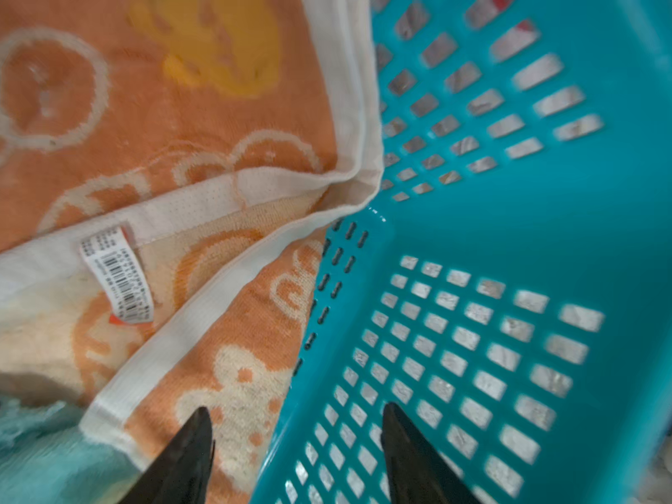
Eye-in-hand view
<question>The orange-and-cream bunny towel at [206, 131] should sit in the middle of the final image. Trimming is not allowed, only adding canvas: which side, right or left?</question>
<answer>Left</answer>
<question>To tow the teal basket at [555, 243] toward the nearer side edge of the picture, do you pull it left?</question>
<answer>No</answer>
